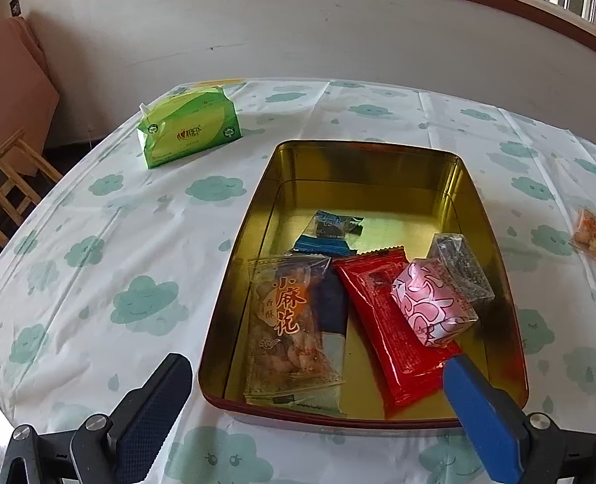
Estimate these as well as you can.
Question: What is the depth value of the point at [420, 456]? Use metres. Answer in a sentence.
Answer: From where the picture was taken, the point at [420, 456] is about 0.140 metres away.

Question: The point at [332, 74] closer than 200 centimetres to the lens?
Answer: yes

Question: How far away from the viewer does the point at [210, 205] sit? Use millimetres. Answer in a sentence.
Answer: The point at [210, 205] sits 309 millimetres from the camera.

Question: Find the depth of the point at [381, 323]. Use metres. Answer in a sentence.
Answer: From where the picture was taken, the point at [381, 323] is about 0.179 metres away.

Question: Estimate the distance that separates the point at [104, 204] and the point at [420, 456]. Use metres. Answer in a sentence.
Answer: From the point at [104, 204] to the point at [420, 456] it is 0.414 metres.

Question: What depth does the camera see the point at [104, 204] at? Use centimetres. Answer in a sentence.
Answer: Along the camera's viewing axis, the point at [104, 204] is 33.7 centimetres out.

